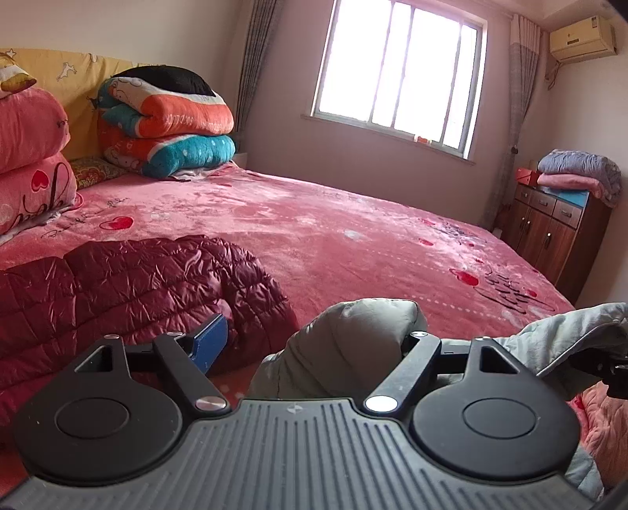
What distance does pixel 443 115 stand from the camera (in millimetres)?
1958

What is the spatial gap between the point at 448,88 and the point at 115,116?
2.289 m

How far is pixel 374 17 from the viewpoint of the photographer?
1747 millimetres

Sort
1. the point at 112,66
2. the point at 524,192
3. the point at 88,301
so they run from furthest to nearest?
the point at 524,192
the point at 112,66
the point at 88,301

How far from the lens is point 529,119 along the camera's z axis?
63.36 inches

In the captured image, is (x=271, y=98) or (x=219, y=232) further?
(x=271, y=98)

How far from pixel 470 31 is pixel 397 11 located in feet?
2.149

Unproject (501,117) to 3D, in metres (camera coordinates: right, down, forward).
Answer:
(1.638, -1.079, 1.757)

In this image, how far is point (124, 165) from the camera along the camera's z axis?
960 millimetres

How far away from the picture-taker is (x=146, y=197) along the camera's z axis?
0.755 m

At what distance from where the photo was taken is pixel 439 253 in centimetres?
75.7

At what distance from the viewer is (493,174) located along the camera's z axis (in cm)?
194.0

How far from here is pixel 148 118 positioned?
852 millimetres

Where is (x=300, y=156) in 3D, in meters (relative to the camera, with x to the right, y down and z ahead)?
(0.017, -0.750, 2.220)

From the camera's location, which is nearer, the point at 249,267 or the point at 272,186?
the point at 249,267

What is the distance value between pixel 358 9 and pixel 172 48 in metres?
1.515

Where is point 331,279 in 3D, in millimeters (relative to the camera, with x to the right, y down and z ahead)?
(60, 49, 518)

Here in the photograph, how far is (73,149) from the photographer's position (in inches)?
33.67

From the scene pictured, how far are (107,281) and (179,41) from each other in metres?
1.780

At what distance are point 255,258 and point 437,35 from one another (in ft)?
8.236

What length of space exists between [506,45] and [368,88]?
53.23 inches

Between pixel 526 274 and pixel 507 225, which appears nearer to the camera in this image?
pixel 526 274

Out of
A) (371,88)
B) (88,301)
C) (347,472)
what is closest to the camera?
(347,472)
